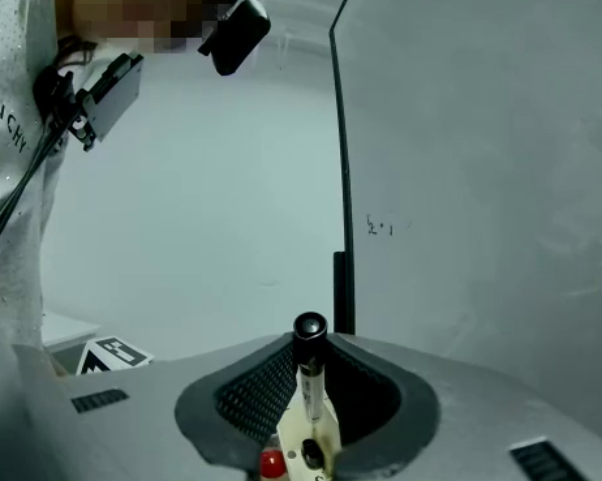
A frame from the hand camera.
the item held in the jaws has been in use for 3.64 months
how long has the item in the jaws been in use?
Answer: it's been in use for 3.64 months.
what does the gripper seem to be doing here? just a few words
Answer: holding a marker, maybe to write
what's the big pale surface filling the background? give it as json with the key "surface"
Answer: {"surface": "whiteboard"}
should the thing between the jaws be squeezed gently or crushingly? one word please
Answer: gently
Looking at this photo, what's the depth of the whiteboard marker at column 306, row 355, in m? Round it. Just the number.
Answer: 0.10
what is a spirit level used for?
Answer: it's used to check whether a surface is level or upright.
